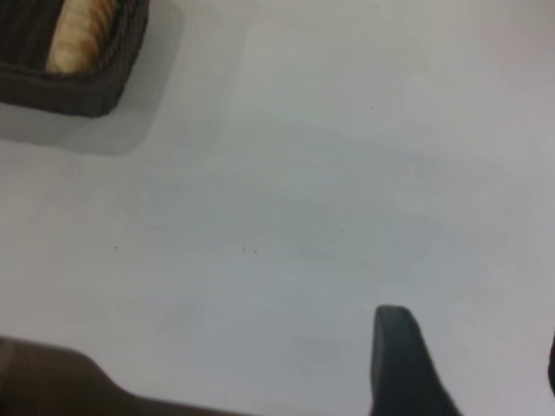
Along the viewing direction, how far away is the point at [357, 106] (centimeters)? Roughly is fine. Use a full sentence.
The point at [357, 106] appears at a camera distance of 52 centimeters.
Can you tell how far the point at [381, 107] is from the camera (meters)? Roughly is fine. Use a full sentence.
Seen from the camera, the point at [381, 107] lies at a depth of 0.52 meters.
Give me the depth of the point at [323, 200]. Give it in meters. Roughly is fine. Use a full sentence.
In this image, the depth of the point at [323, 200] is roughly 0.47 meters.
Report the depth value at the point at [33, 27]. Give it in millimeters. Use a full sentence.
The point at [33, 27] lies at roughly 522 millimeters from the camera.
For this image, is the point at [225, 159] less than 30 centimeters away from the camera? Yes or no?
No.
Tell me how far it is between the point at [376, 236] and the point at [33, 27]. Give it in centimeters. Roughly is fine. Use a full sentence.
From the point at [376, 236] to the point at [33, 27] it is 39 centimeters.
